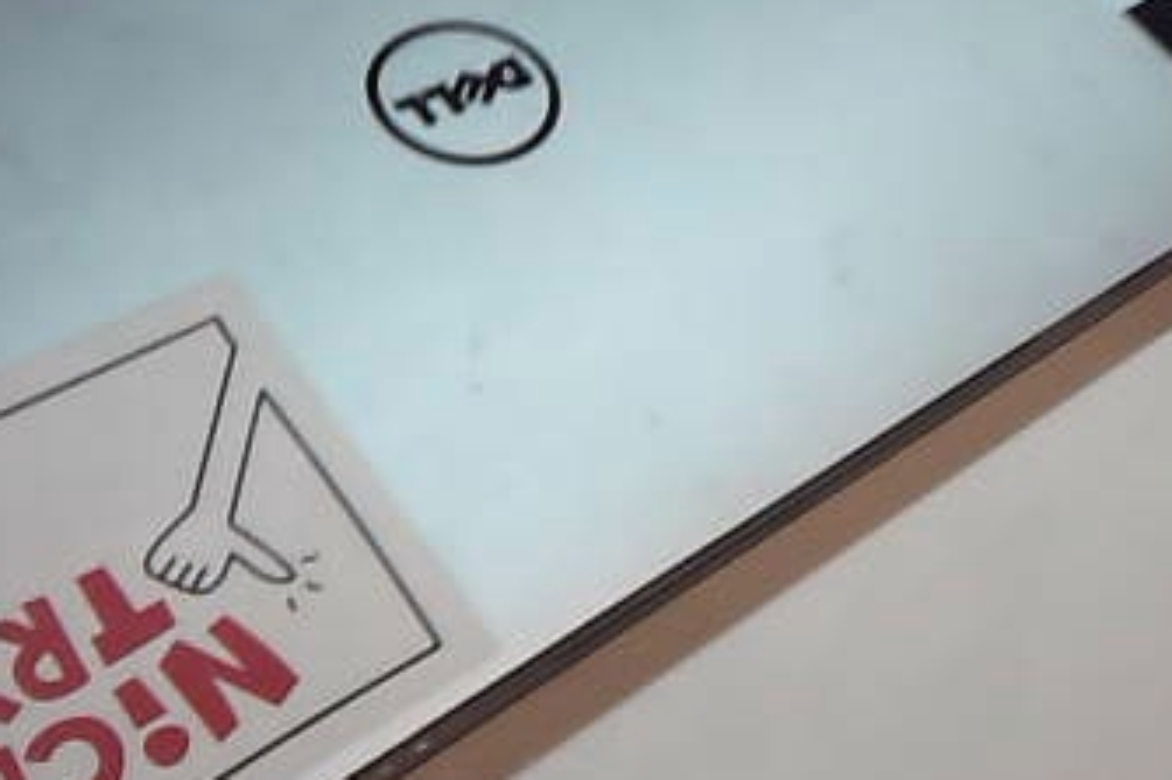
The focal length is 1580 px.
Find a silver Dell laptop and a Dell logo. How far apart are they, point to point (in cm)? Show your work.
Silver Dell laptop: pixel (285, 225), depth ≈ 30.7 cm
Dell logo: pixel (463, 92), depth ≈ 33.6 cm
Difference across the image ≈ 4.1 cm
Depth difference = 33.6 - 30.7 = 2.9 cm
Distance = √(difference across the image² + depth difference²) = √(4.1² + 2.9²) = 5.0 cm
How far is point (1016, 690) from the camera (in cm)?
30.8
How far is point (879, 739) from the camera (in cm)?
29.6
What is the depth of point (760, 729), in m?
0.292
